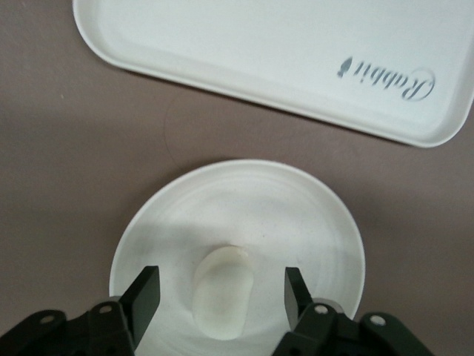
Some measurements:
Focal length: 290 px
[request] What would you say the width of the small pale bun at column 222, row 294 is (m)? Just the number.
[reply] 0.040
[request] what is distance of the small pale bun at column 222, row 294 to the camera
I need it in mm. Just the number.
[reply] 193
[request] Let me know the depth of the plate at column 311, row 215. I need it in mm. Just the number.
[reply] 223
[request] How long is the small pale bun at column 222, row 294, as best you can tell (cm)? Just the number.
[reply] 6.4
